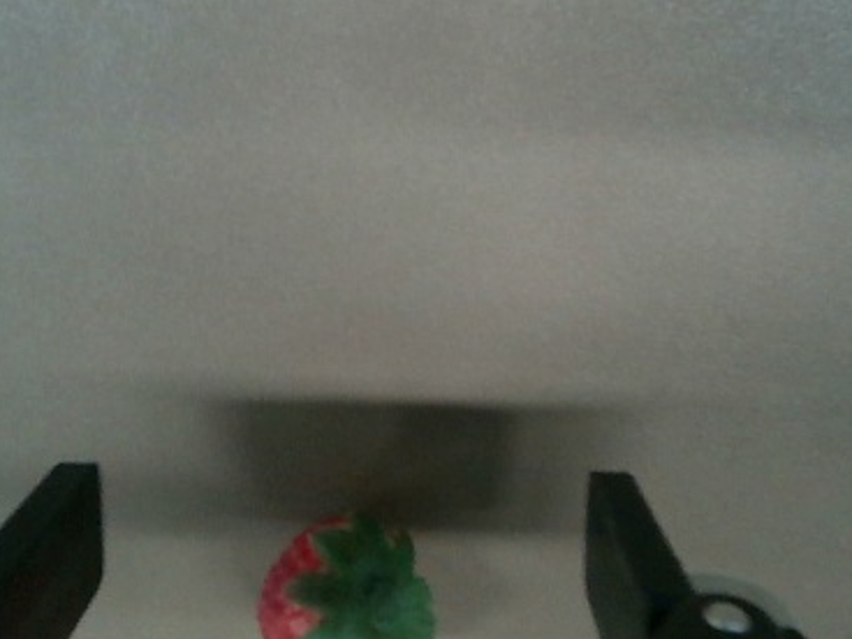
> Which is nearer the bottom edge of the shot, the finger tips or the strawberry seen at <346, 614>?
The strawberry seen at <346, 614>
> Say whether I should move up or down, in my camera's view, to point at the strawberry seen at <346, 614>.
Down
